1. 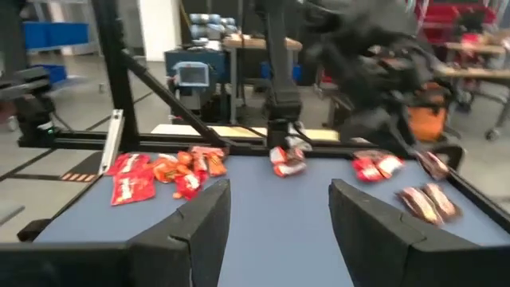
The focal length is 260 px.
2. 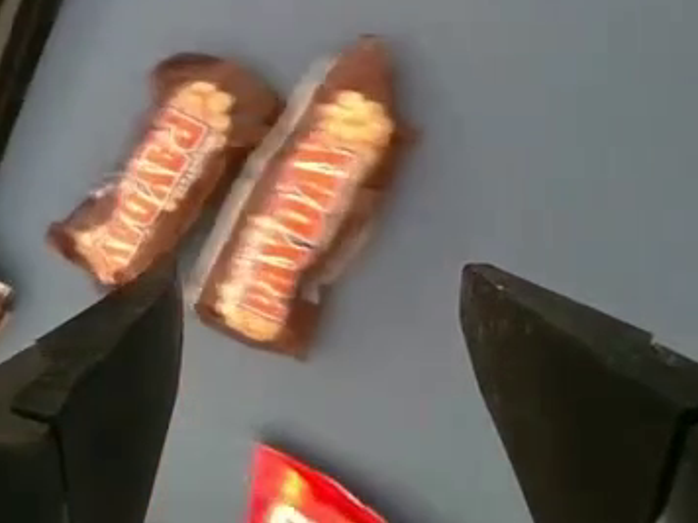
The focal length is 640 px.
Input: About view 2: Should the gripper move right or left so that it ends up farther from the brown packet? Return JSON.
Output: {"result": "right"}
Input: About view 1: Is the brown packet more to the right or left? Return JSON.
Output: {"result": "right"}
